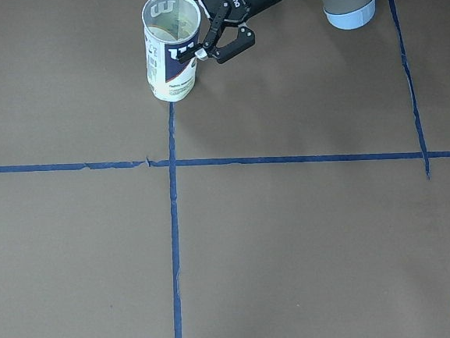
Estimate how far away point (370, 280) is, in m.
0.775
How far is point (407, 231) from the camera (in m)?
0.810
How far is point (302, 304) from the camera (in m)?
0.757
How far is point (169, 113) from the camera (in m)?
0.868
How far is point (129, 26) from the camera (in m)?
0.931
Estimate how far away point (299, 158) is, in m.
0.847
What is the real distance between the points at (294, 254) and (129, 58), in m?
0.409
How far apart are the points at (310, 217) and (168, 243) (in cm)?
21.5
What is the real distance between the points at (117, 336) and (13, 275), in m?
0.170
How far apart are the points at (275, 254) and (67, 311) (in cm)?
30.4
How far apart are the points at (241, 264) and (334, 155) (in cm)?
22.3
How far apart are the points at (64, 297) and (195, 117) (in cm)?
32.7
